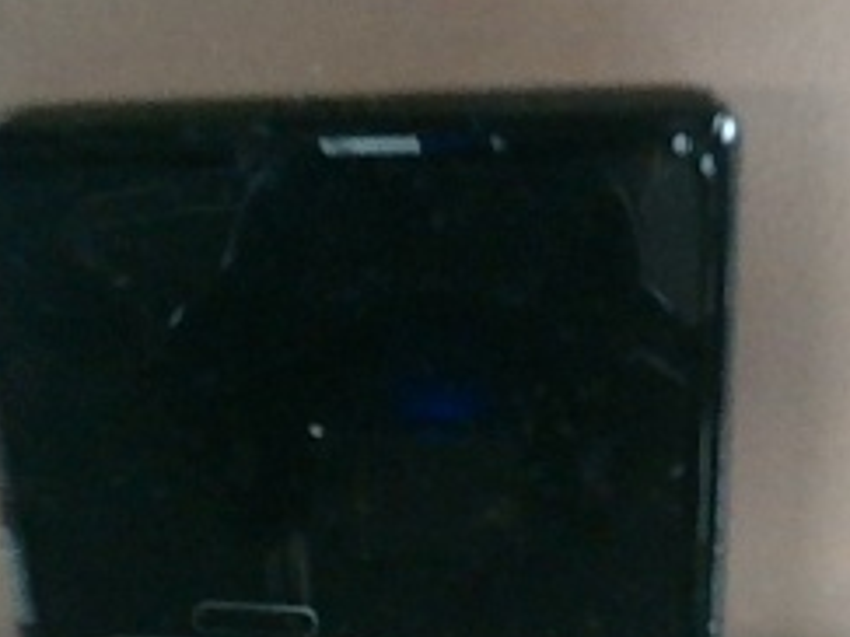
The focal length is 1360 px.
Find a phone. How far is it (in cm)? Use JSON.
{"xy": [351, 379], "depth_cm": 12.1}
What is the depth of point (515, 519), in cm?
12.6
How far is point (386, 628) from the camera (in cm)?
13.0
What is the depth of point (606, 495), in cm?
12.5
